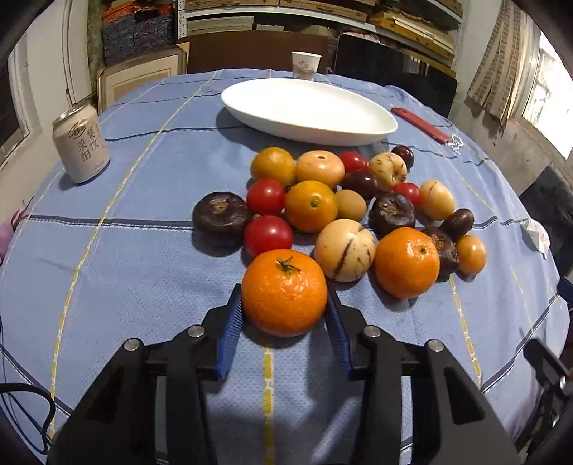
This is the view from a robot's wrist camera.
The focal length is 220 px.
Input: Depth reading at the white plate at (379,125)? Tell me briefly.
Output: About 0.277 m.
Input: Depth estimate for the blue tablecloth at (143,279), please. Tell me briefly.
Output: It's about 0.125 m away.
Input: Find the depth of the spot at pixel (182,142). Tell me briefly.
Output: I'd say 0.230 m.
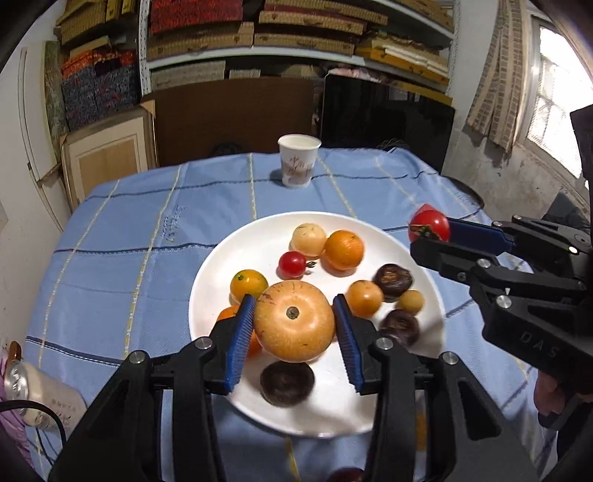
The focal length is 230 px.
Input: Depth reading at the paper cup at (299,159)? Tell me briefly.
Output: About 0.357 m.
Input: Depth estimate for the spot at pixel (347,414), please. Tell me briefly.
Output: It's about 0.143 m away.
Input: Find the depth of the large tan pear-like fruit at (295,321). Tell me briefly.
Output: I'd say 0.102 m.
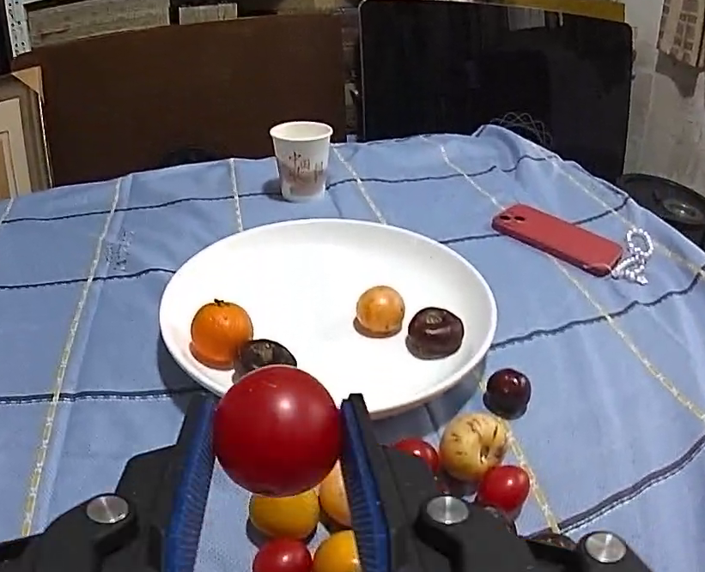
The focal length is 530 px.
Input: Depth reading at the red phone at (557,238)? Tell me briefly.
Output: About 0.548 m.
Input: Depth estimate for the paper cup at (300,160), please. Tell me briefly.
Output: It's about 0.587 m away.
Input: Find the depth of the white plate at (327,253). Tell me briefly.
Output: I'd say 0.492 m.
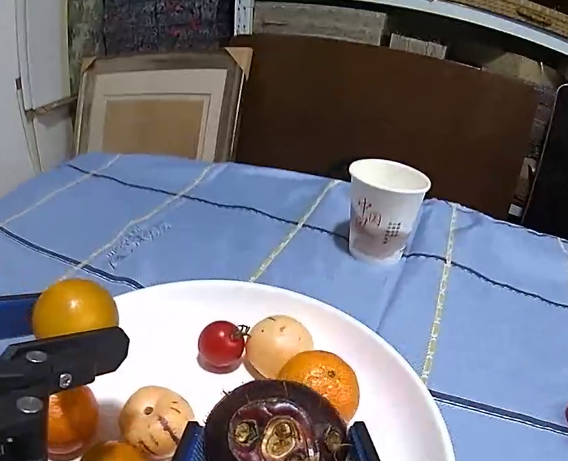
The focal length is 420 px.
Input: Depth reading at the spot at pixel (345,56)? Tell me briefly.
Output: About 1.100 m.
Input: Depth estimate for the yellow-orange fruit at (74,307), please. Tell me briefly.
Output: It's about 0.138 m away.
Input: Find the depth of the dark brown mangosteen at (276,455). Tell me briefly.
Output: I'd say 0.096 m.
